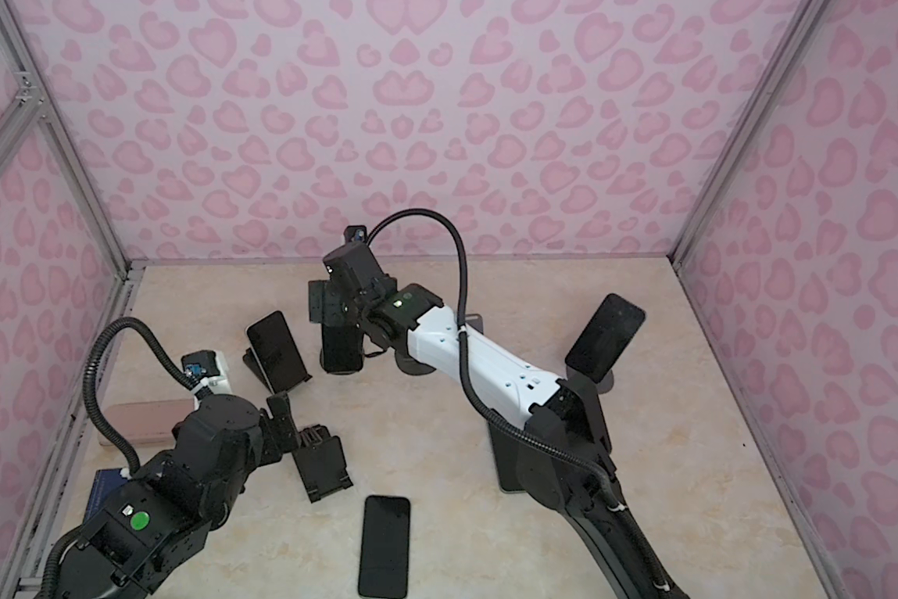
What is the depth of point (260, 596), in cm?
82.0
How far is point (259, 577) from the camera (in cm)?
83.4
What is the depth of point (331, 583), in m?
0.83
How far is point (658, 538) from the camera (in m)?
0.87
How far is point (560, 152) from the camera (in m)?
1.08
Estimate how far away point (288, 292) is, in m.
1.20
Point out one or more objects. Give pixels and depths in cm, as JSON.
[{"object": "teal-edged phone on round stand", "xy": [384, 547], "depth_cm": 84.9}, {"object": "black folding stand, front", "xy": [320, 478], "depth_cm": 89.5}]
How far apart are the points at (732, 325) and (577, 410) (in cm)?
67.2
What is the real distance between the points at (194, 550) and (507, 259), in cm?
91.4
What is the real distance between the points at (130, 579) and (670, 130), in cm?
106.9
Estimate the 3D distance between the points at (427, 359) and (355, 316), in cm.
12.8
